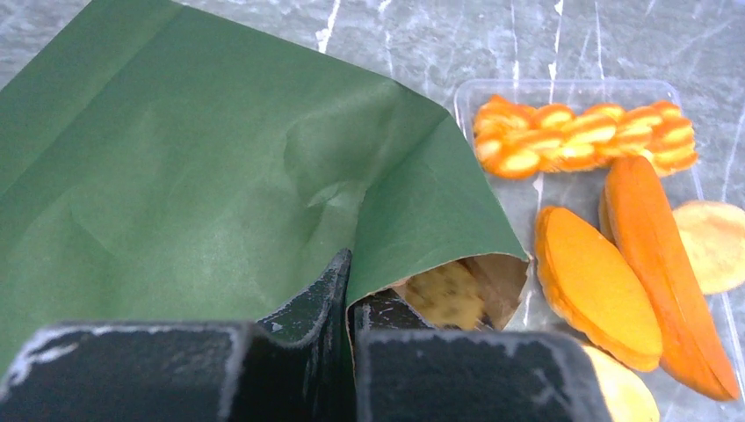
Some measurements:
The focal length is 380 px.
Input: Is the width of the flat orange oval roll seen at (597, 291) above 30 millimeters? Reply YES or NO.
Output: YES
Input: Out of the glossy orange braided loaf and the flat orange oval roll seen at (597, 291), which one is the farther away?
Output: The glossy orange braided loaf is the more distant one.
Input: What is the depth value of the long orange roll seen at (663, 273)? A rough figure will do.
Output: Looks like 289 millimeters.
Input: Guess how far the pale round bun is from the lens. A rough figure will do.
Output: It's about 311 millimeters away.
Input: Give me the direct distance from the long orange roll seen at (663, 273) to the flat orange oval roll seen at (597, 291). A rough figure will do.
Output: I'd say 54 millimeters.
